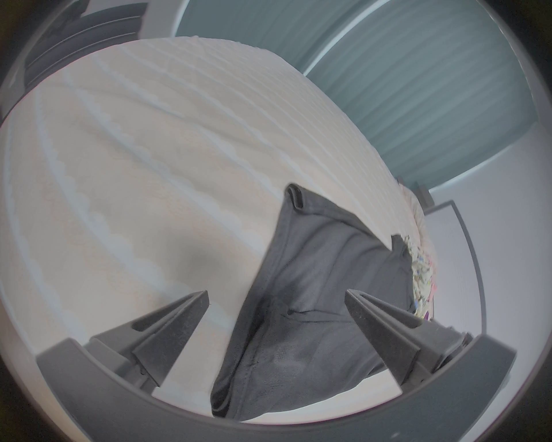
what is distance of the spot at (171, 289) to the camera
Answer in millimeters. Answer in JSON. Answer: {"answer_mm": 94}
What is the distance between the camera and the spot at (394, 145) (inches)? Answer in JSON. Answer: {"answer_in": 45.2}
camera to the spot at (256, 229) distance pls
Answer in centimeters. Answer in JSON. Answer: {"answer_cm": 15.6}
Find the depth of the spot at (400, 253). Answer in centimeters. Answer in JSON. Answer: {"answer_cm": 39.6}
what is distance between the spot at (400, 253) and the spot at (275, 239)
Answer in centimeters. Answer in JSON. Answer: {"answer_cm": 47.9}
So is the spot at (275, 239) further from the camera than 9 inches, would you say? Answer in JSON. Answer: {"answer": false}
